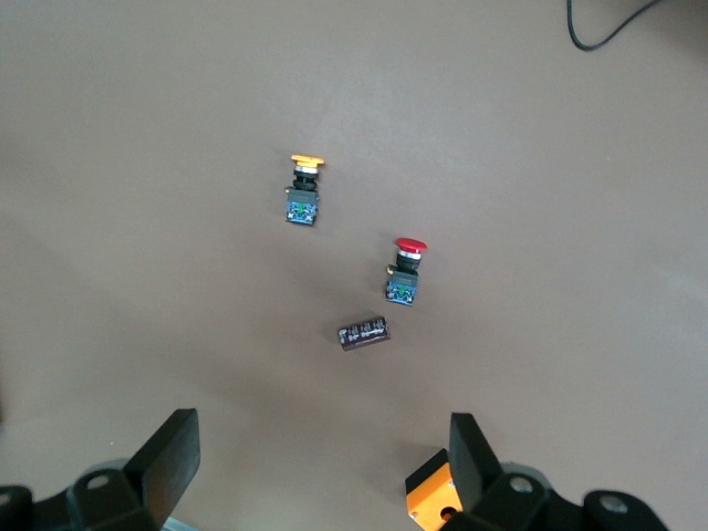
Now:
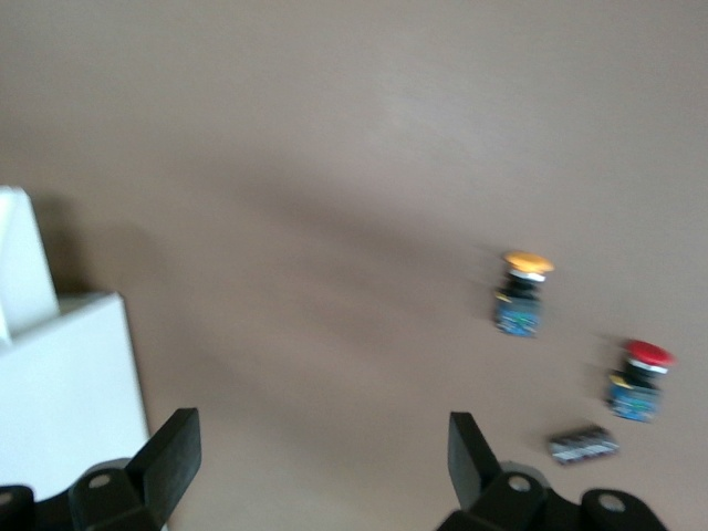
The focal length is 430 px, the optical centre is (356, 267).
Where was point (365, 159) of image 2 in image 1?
[179, 71]
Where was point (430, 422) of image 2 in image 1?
[240, 311]
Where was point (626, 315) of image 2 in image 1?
[398, 216]
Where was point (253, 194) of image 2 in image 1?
[86, 96]
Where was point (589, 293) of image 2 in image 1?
[366, 195]
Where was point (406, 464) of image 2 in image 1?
[220, 352]
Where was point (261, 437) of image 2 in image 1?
[92, 324]
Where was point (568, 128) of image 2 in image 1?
[341, 52]
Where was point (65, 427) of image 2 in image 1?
out of view
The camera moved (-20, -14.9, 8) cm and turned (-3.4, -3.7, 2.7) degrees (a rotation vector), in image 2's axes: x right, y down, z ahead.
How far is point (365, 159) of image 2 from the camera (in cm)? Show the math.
Match in image 1: (179, 71)
Lens distortion: small
With the camera's turn undone = (179, 71) rotated by (3.4, 3.7, -2.7) degrees = (197, 53)
Shift in x = 197 - 365 = -168 px
Pixels from centre = 197 - 356 = -159 px
Depth = (focal length * move right - pixels from centre * move ahead) / shift = (430 * (-20) - (-159) * 8) / (-168) = (-8600 - (-1272)) / (-168) = -7328 / (-168) = 43.6 cm
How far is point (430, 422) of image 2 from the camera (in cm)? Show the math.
Match in image 1: (240, 311)
Lens distortion: small
With the camera's turn undone = (240, 311) rotated by (3.4, 3.7, -2.7) degrees = (271, 290)
Shift in x = 271 - 430 = -159 px
Pixels from centre = 271 - 356 = -85 px
Depth = (focal length * move right - pixels from centre * move ahead) / shift = (430 * (-20) - (-85) * 8) / (-159) = (-8600 - (-680)) / (-159) = -7920 / (-159) = 49.8 cm
